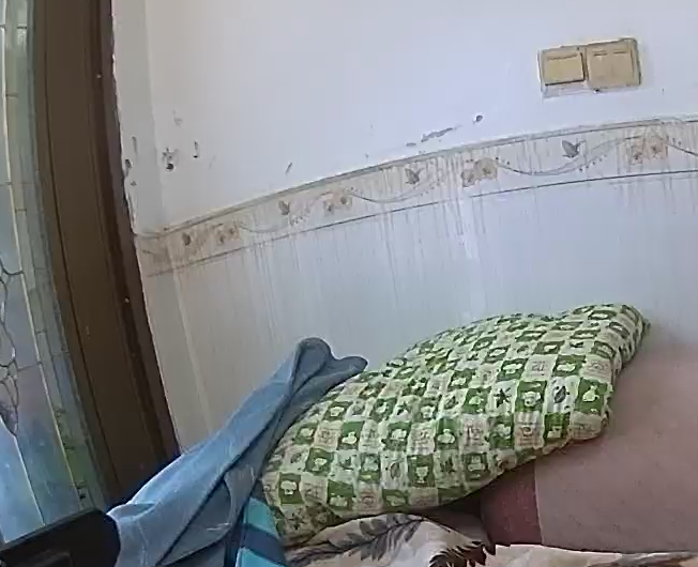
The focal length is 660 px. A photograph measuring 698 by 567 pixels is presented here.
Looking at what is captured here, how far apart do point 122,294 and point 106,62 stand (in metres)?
0.578

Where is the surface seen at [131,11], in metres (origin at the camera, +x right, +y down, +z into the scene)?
(-0.598, -0.738, 1.569)

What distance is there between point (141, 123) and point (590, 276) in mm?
1138

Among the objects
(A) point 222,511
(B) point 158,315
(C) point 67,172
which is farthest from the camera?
(B) point 158,315

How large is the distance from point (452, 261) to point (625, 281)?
326 millimetres

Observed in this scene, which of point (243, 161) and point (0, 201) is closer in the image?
point (0, 201)

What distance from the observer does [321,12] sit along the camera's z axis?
1348 millimetres

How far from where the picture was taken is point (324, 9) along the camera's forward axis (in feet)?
4.407

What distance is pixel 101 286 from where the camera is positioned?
1464 mm

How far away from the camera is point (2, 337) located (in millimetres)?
1231

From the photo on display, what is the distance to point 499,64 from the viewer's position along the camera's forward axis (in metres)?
1.164

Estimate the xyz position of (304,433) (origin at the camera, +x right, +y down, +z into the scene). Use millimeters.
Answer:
(-68, 218, 962)

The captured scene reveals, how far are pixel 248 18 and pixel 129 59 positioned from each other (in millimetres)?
340

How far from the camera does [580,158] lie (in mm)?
1101

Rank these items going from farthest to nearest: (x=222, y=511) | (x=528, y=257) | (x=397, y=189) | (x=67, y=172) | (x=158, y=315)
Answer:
(x=158, y=315) > (x=67, y=172) > (x=397, y=189) > (x=528, y=257) > (x=222, y=511)

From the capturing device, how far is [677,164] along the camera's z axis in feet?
3.323

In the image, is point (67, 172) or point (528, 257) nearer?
point (528, 257)

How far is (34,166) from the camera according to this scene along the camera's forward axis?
4.403 ft

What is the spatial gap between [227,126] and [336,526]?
3.180 ft

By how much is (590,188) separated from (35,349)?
3.698ft

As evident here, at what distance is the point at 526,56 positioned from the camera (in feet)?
3.729

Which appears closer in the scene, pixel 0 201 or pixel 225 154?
pixel 0 201

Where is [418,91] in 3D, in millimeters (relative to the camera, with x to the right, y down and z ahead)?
(113, -379, 1251)
